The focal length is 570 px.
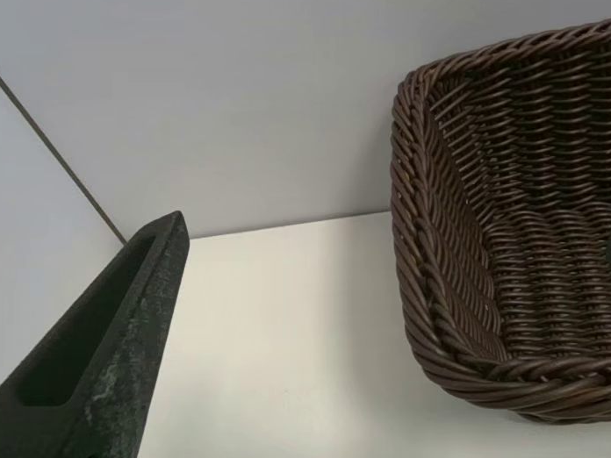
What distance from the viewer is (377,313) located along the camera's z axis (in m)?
0.33

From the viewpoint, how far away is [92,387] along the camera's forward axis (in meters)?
0.08

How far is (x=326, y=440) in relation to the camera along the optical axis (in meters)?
0.29

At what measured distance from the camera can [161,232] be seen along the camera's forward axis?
0.11 meters

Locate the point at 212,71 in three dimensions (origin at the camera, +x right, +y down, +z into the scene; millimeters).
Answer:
(-53, -90, 333)

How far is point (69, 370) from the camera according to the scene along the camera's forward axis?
0.08 metres

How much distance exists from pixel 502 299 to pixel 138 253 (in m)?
0.24

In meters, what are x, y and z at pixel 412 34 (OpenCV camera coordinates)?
(0.058, -0.104, 0.302)

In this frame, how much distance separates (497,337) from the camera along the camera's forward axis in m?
0.28

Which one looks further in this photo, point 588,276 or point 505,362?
point 588,276

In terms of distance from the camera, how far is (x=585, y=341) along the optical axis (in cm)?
26.8

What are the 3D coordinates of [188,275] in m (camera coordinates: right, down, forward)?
(-0.083, 0.033, 0.410)

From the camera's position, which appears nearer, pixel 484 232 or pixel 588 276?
pixel 588 276

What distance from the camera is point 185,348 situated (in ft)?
1.19

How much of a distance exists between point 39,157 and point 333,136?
0.633 feet

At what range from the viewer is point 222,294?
1.270ft

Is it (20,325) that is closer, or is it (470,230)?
(470,230)

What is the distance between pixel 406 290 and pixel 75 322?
0.468 ft

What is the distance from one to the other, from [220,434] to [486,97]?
0.765 feet

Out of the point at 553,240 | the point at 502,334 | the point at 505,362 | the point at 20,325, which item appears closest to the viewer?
the point at 505,362

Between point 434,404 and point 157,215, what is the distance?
24.5 centimetres

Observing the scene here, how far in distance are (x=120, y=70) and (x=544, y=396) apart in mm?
288

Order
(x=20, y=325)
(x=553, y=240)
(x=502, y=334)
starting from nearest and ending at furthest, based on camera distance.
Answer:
(x=502, y=334) → (x=553, y=240) → (x=20, y=325)
